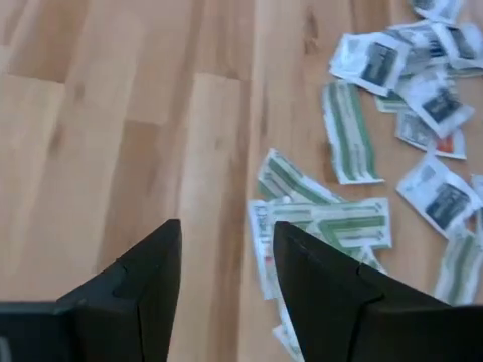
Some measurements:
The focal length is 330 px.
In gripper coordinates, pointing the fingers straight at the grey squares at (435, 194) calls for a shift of 16.3 cm right and 3.5 cm down.
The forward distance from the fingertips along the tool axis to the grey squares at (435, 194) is 12.9 cm.
